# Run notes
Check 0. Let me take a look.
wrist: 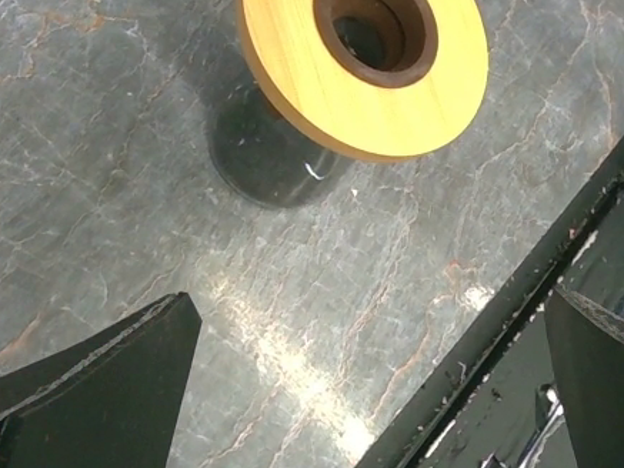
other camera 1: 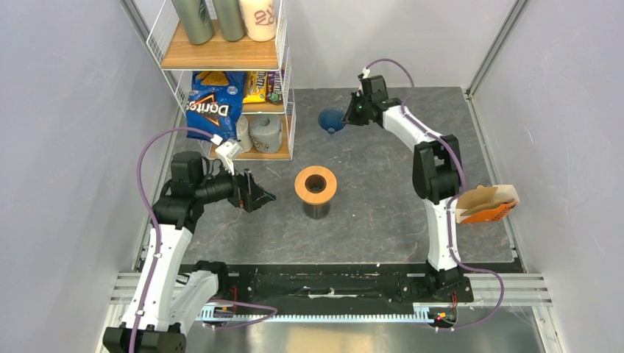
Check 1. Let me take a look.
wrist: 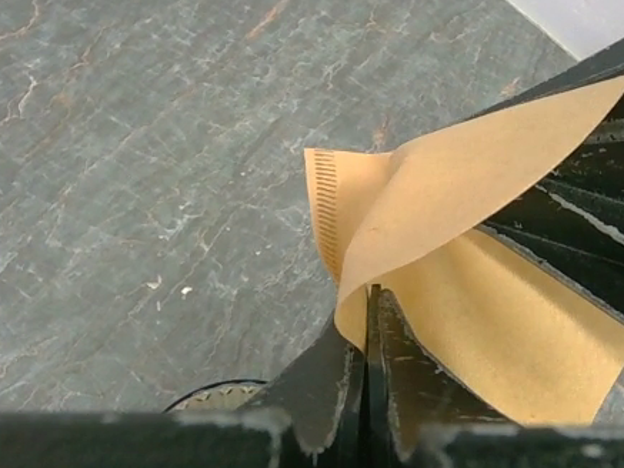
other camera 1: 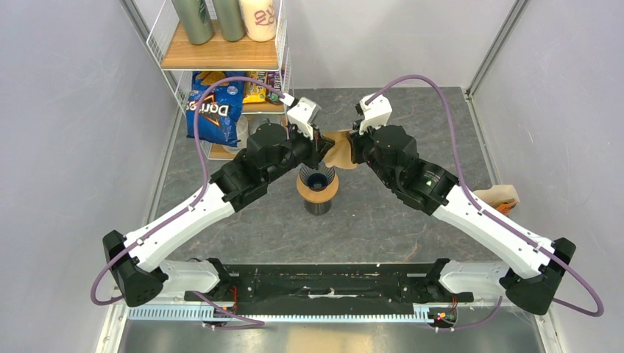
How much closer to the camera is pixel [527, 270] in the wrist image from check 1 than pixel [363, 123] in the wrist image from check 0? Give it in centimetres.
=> 9.3 centimetres
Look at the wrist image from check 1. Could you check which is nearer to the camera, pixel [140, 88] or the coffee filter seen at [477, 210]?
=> The coffee filter seen at [477, 210]
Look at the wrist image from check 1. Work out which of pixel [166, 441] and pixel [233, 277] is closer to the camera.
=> Pixel [166, 441]
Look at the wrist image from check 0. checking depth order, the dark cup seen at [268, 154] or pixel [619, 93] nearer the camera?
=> The dark cup seen at [268, 154]
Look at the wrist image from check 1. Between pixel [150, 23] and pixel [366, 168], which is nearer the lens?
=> Pixel [366, 168]
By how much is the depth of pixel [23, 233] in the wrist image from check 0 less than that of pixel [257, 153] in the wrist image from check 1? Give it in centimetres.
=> 23.3 centimetres
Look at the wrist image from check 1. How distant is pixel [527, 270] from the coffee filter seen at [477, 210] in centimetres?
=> About 4.6 centimetres
